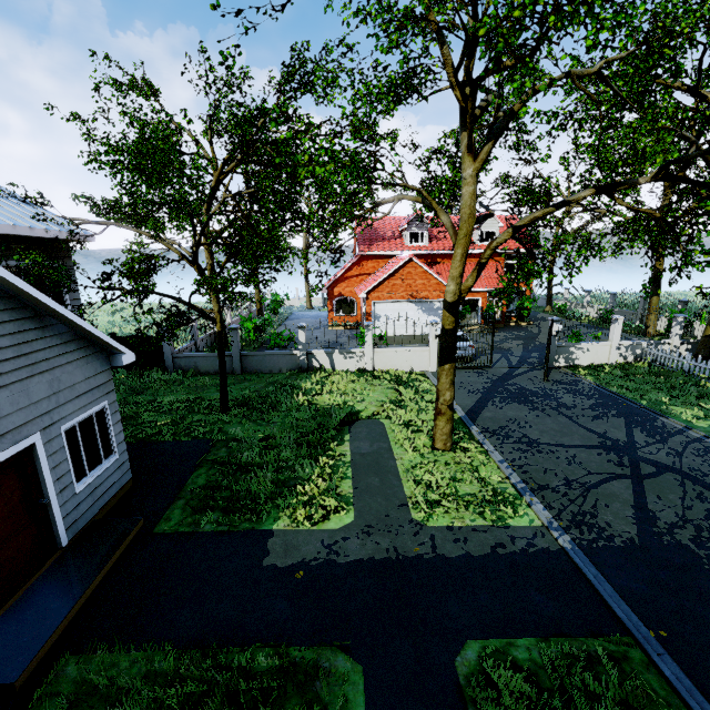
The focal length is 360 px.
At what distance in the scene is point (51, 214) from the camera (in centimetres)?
1040

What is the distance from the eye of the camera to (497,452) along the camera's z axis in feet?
34.3

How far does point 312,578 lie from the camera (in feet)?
20.1

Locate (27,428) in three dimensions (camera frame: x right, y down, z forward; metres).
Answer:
(-5.36, 1.21, 5.80)

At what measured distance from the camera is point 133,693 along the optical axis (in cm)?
445

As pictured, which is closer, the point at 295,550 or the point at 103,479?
the point at 295,550

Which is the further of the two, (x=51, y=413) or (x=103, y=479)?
(x=103, y=479)

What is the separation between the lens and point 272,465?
9.40 meters

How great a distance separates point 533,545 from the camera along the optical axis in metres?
6.94

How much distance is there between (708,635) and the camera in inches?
207

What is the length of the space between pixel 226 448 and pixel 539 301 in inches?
1682

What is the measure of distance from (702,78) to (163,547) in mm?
28788

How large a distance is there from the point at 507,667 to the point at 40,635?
6.49 meters

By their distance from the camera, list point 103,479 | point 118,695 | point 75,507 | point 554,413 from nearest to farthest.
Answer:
point 118,695, point 75,507, point 103,479, point 554,413

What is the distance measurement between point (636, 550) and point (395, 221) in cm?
3110

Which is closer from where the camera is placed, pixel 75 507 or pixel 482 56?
pixel 482 56

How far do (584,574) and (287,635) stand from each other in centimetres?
518

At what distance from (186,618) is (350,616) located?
248cm

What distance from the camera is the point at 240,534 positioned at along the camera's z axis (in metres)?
7.08

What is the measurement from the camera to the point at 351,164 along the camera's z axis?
9117 millimetres

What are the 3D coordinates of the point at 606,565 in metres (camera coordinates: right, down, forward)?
(4.61, 3.85, 6.51)

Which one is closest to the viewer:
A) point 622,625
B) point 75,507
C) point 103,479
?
point 622,625

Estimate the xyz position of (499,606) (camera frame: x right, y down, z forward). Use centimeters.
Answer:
(230, 400, 565)
